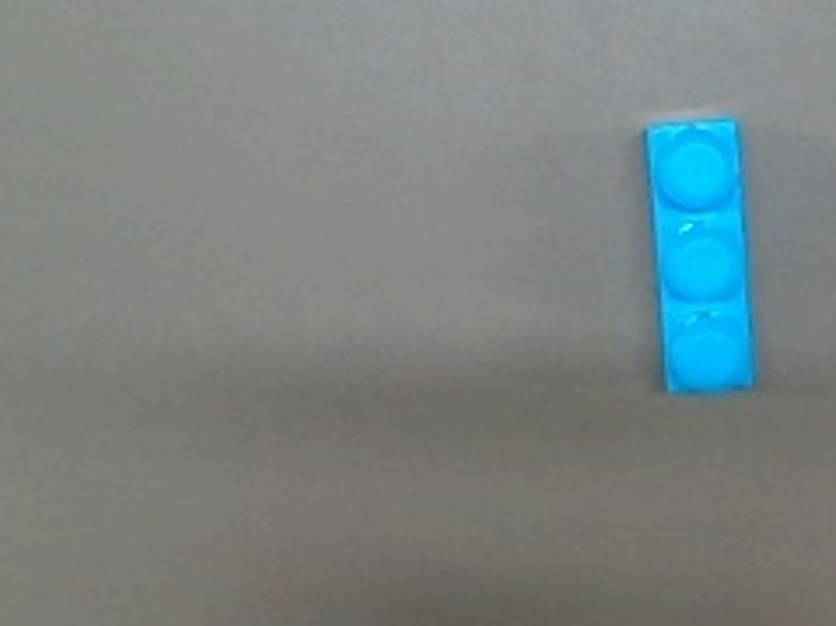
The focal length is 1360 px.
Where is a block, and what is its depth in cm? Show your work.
Position in the image: (690, 155)
Edge pixels: (692, 120), (709, 389)
Apparent size = sqrt((709 - 692)**2 + (389 - 120)**2) = 270 px
True size ~ 9.2 cm
Distance from the camera = focal length * true size / apparent size = 1360 * 9.2 / 270 = 46.3 cm
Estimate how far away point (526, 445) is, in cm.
53.0
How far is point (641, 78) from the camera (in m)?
0.499
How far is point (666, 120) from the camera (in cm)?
50.3
